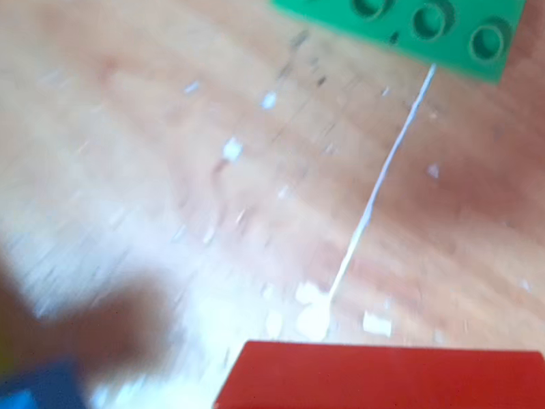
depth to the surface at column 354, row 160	0.146 m
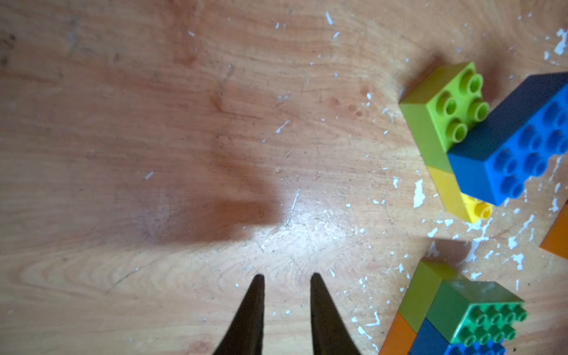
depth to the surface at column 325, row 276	0.139 m
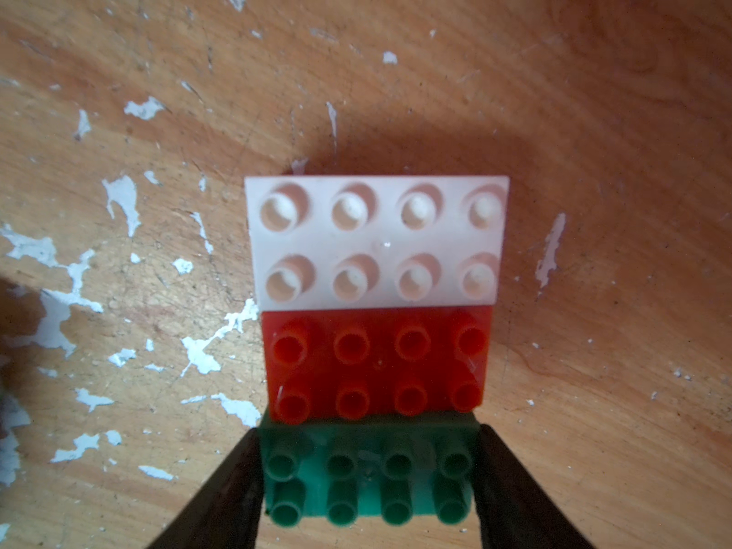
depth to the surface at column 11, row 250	0.111 m
